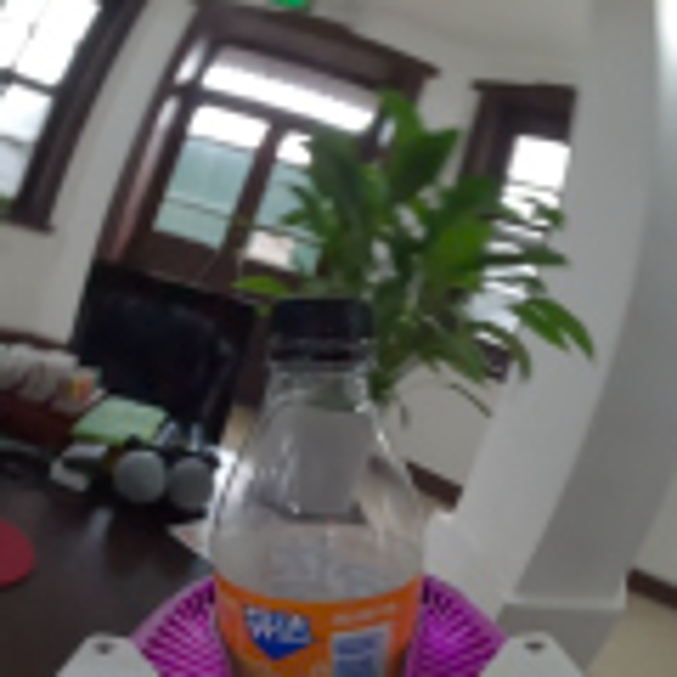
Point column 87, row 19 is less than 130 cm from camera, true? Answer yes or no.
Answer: No.
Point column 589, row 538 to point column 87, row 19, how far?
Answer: Approx. 430 cm.
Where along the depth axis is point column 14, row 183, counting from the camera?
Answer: Approx. 290 cm.
